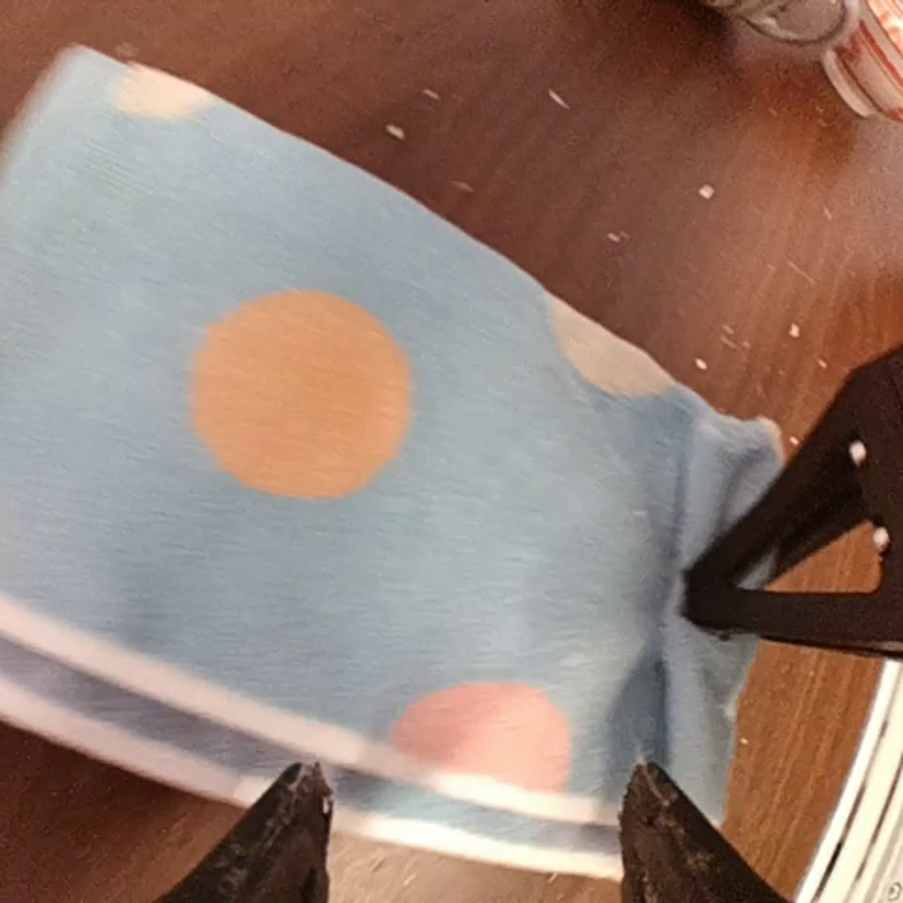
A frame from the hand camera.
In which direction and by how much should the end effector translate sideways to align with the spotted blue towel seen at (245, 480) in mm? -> left 49 millimetres
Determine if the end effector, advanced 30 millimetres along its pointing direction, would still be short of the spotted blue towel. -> yep
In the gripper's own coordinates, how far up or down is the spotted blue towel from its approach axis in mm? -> up 31 millimetres
